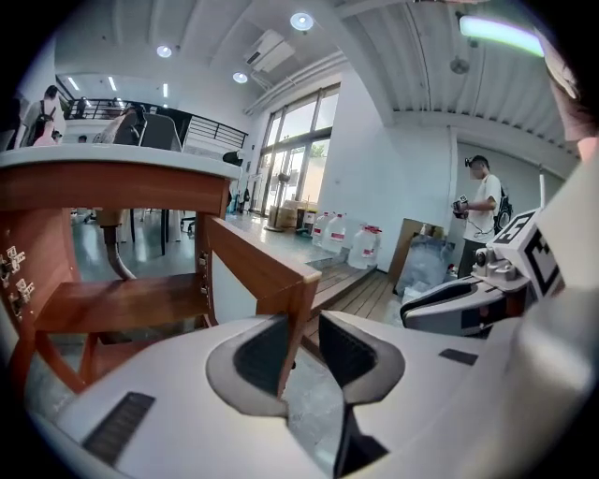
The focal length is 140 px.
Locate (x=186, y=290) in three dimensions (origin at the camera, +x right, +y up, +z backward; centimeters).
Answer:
(-38.3, -16.8, -38.1)

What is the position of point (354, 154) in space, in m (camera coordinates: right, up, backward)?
(1.031, 1.671, -2.416)

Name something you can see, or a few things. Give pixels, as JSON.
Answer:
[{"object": "white worktop", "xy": [94, 154]}]

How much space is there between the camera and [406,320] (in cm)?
11.4

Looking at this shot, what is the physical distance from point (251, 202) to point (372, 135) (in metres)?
4.55

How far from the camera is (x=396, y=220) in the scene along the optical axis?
78.67 inches

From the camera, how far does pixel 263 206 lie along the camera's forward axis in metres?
4.77

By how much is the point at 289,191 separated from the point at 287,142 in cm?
171.6

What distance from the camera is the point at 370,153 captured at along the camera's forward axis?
221.1 centimetres

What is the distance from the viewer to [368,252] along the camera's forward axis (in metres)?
1.66

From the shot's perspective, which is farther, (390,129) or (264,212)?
(264,212)

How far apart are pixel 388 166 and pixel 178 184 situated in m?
2.75

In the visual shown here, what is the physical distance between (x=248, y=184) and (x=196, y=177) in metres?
5.66

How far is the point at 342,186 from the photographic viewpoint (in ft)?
8.59

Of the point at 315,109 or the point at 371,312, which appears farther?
the point at 315,109

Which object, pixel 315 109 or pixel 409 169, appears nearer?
pixel 409 169

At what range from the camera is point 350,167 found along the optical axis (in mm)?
2483

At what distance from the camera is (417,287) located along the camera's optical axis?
1387 millimetres
